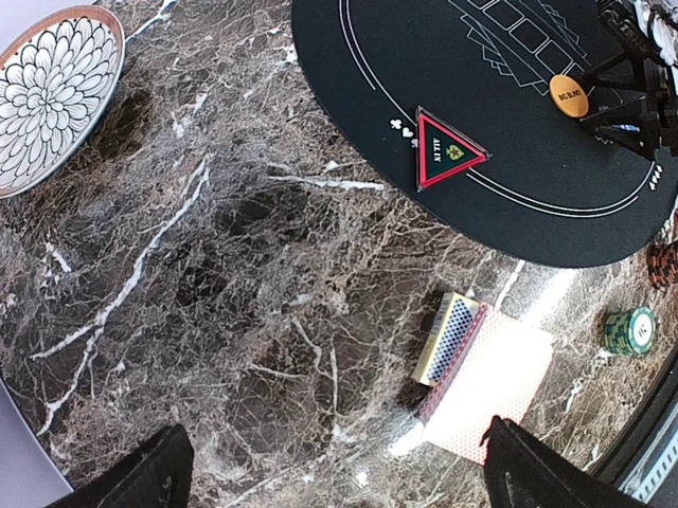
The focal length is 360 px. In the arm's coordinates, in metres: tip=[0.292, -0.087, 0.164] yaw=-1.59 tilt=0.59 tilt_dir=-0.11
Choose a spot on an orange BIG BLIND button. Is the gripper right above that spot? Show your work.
Orange BIG BLIND button: at (568, 94)
Going straight down, the gripper lands at: (324, 371)
Gap right in the picture ≈ 0.241 m
Gap up in the picture ≈ 0.238 m
Picture right, in the arm's axes = (cos(yaw), sin(yaw)) = (cos(-1.59), sin(-1.59)) = (-0.019, -1.000)
Picture up, in the arm's axes = (-sin(yaw), cos(yaw)) = (1.000, -0.019)
Move = gap right × picture right + gap up × picture up = 0.241 × (-0.019, -1.000) + 0.238 × (1.000, -0.019) = (0.233, -0.246) m
Goal = tip + move = (0.292, -0.087) + (0.233, -0.246) = (0.525, -0.333) m
Length of the move = √(0.233² + (-0.246)²) = 0.339 m
Lined up (within 0.02 m)? 0.339 ≥ 0.02, so no
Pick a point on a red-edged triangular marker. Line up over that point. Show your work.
Red-edged triangular marker: at (448, 152)
Going straight down, the gripper lands at: (324, 371)
Gap right in the picture ≈ 0.098 m
Gap up in the picture ≈ 0.159 m
Picture right, in the arm's axes = (cos(yaw), sin(yaw)) = (cos(-1.59), sin(-1.59)) = (-0.019, -1.000)
Picture up, in the arm's axes = (-sin(yaw), cos(yaw)) = (1.000, -0.019)
Move = gap right × picture right + gap up × picture up = 0.098 × (-0.019, -1.000) + 0.159 × (1.000, -0.019) = (0.157, -0.101) m
Goal = tip + move = (0.292, -0.087) + (0.157, -0.101) = (0.449, -0.188) m
Length of the move = √(0.157² + (-0.101)²) = 0.187 m
Already lined up (within 0.02 m)? 0.187 ≥ 0.02, so no
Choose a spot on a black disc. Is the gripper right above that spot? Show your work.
Black disc: at (561, 198)
Going straight down, the gripper lands at: (324, 371)
Gap right in the picture ≈ 0.205 m
Gap up in the picture ≈ 0.128 m
Picture right, in the arm's axes = (cos(yaw), sin(yaw)) = (cos(-1.59), sin(-1.59)) = (-0.019, -1.000)
Picture up, in the arm's axes = (-sin(yaw), cos(yaw)) = (1.000, -0.019)
Move = gap right × picture right + gap up × picture up = 0.205 × (-0.019, -1.000) + 0.128 × (1.000, -0.019) = (0.124, -0.207) m
Goal = tip + move = (0.292, -0.087) + (0.124, -0.207) = (0.416, -0.294) m
Length of the move = √(0.124² + (-0.207)²) = 0.241 m
Lined up (within 0.02 m)? 0.241 ≥ 0.02, so no
